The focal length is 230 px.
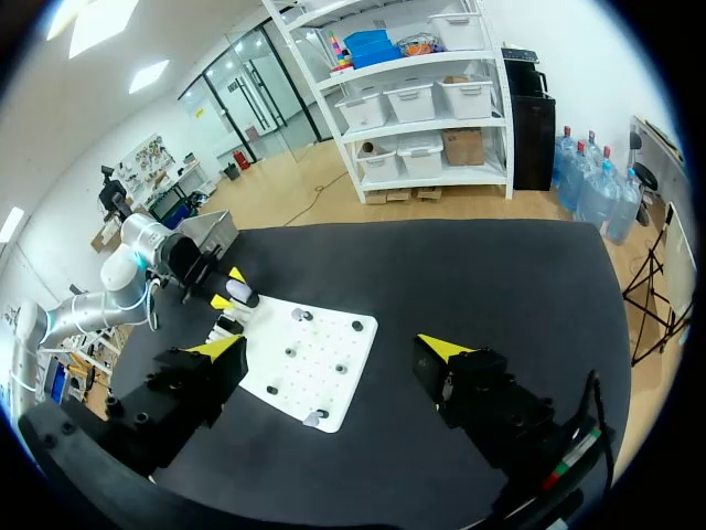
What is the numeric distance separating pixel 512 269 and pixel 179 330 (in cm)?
66.5

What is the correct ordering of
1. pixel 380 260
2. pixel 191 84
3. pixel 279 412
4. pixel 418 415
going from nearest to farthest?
pixel 418 415 < pixel 279 412 < pixel 380 260 < pixel 191 84

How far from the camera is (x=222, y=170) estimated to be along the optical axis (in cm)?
451.4

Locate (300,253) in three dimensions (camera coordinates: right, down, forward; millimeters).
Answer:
(-75, -8, 457)

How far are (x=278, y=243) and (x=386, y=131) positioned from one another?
1.194m

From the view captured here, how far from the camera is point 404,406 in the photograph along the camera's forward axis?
0.209 metres

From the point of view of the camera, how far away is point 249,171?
393.6cm

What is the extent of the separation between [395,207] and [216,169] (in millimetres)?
4417

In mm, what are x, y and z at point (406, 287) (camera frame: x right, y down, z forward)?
(94, 42, 314)

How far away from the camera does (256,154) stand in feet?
13.639

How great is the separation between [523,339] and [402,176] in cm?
156.2

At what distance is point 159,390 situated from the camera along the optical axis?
46 mm

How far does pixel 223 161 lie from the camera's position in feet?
14.453

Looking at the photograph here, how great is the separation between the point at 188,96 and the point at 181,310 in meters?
5.124

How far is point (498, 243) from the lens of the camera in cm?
29.5

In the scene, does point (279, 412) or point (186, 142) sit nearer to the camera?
point (279, 412)

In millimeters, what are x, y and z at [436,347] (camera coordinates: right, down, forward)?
(41, 38, 88)

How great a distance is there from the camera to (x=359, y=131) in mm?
1397

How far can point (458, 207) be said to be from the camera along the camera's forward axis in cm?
142.7

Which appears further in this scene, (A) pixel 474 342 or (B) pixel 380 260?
(B) pixel 380 260

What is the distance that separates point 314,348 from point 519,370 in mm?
259

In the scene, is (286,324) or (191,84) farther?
(191,84)

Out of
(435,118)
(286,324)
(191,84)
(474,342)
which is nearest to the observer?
(474,342)
